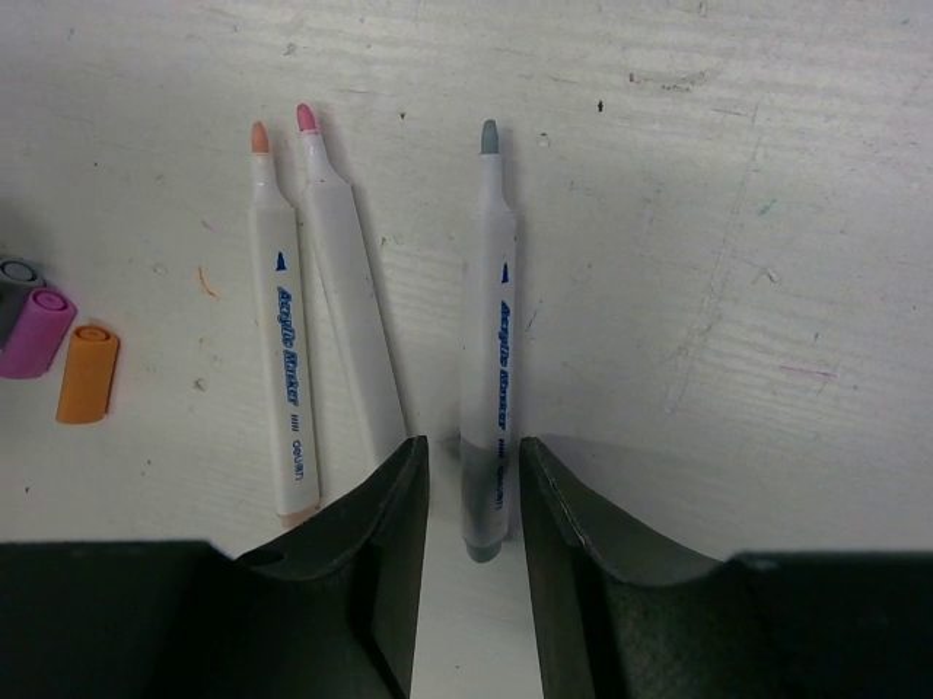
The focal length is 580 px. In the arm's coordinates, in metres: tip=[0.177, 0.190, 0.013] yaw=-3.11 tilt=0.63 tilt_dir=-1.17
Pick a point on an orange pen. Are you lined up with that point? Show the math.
Orange pen: pixel (280, 335)
Spot straight below the gripper: (473, 426)
Gap right in the image ≈ -0.051 m
Gap up in the image ≈ 0.023 m
Image right, in the arm's axes = (cos(yaw), sin(yaw)) = (cos(-3.11), sin(-3.11)) = (-1.000, -0.032)
Image up, in the arm's axes = (-sin(yaw), cos(yaw)) = (0.032, -1.000)
Move = gap right * image right + gap up * image up = -0.051 * (-1.000, -0.032) + 0.023 * (0.032, -1.000) = (0.052, -0.021) m
Goal = tip + move = (0.177, 0.190) + (0.052, -0.021) = (0.229, 0.169) m
Length of the move = sqrt(0.052^2 + (-0.021)^2) = 0.056 m
Lined up (within 0.02 m)? 0.056 >= 0.02, so no
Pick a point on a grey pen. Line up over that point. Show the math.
Grey pen: pixel (493, 321)
Spot straight below the gripper: (473, 426)
Gap right in the image ≈ 0.004 m
Gap up in the image ≈ 0.028 m
Image right, in the arm's axes = (cos(yaw), sin(yaw)) = (cos(-3.11), sin(-3.11)) = (-1.000, -0.032)
Image up, in the arm's axes = (-sin(yaw), cos(yaw)) = (0.032, -1.000)
Move = gap right * image right + gap up * image up = 0.004 * (-1.000, -0.032) + 0.028 * (0.032, -1.000) = (-0.003, -0.028) m
Goal = tip + move = (0.177, 0.190) + (-0.003, -0.028) = (0.174, 0.162) m
Length of the move = sqrt((-0.003)^2 + (-0.028)^2) = 0.028 m
Lined up to begin with (within 0.02 m)? 0.028 >= 0.02, so no
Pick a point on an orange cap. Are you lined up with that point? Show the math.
Orange cap: pixel (86, 374)
Spot straight below the gripper: (473, 426)
Gap right in the image ≈ -0.121 m
Gap up in the image ≈ 0.007 m
Image right, in the arm's axes = (cos(yaw), sin(yaw)) = (cos(-3.11), sin(-3.11)) = (-1.000, -0.032)
Image up, in the arm's axes = (-sin(yaw), cos(yaw)) = (0.032, -1.000)
Move = gap right * image right + gap up * image up = -0.121 * (-1.000, -0.032) + 0.007 * (0.032, -1.000) = (0.121, -0.003) m
Goal = tip + move = (0.177, 0.190) + (0.121, -0.003) = (0.298, 0.187) m
Length of the move = sqrt(0.121^2 + (-0.003)^2) = 0.121 m
Lined up (within 0.02 m)? 0.121 >= 0.02, so no
